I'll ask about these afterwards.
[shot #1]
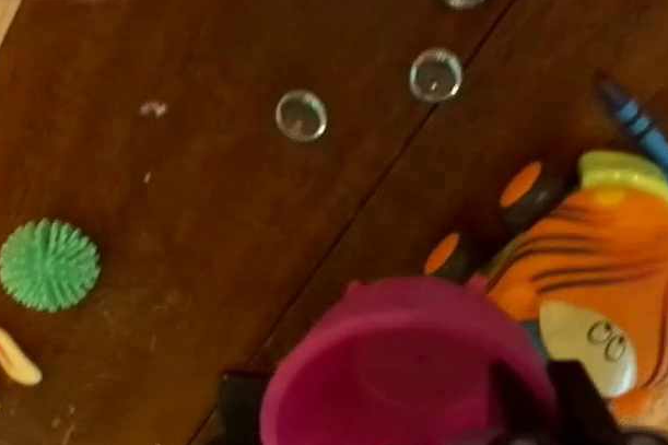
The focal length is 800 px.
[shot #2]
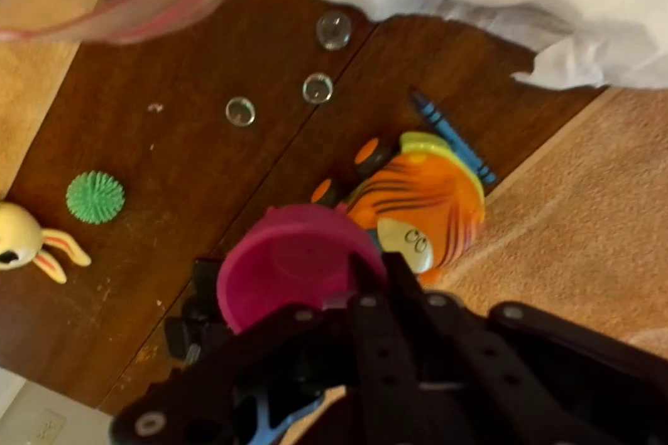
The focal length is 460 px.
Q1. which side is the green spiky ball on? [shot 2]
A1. left

